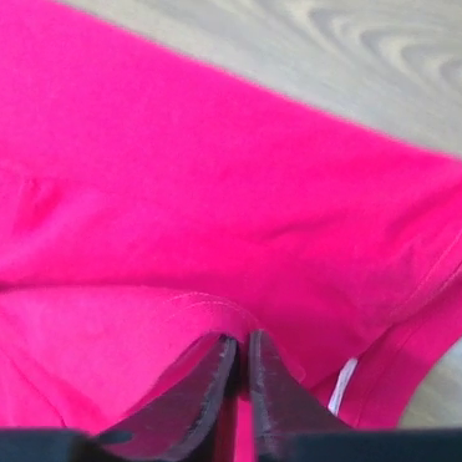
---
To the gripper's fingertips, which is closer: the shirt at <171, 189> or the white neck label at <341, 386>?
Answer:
white neck label
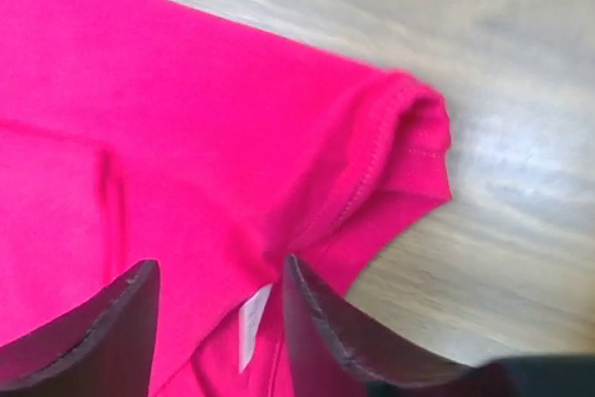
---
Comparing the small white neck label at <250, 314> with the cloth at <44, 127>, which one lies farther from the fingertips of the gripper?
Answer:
cloth
